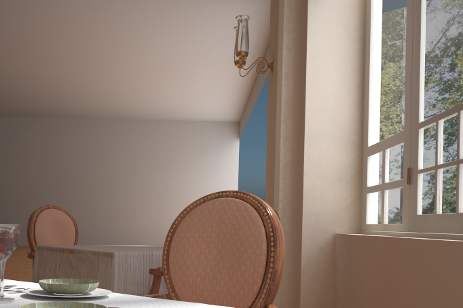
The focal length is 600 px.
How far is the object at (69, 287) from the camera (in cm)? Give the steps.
Opposite edges: (39, 284), (98, 284)
Actual size ≈ 11.7 cm
Size in the image = 98 − 39 = 59 px
Depth = focal length × actual size ÷ size in the image = 600 × 11.7 ÷ 59 = 119.0 cm
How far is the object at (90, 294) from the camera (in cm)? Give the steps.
Opposite edges: (24, 292), (111, 293)
Actual size ≈ 17.2 cm
Size in the image = √((111 − 24)² + (293 − 292)²) = 87 px
Depth = focal length × actual size ÷ size in the image = 600 × 17.2 ÷ 87 = 118.6 cm
